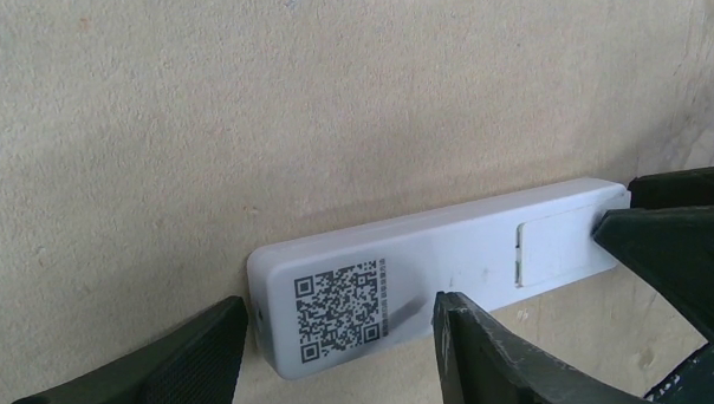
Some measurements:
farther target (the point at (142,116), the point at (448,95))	point at (448,95)
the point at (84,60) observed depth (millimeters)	123
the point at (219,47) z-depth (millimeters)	136
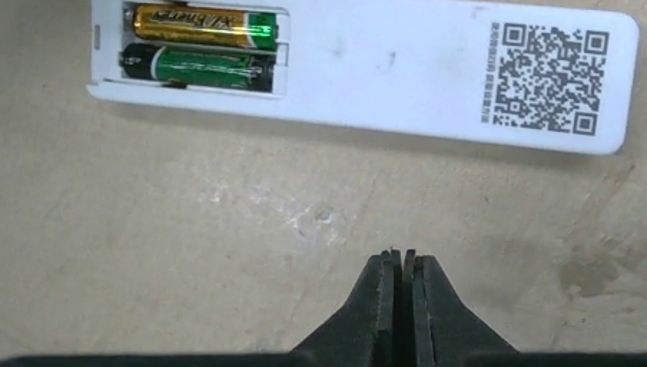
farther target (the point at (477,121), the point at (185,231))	point at (185,231)
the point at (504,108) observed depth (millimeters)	149
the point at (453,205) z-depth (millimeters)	180
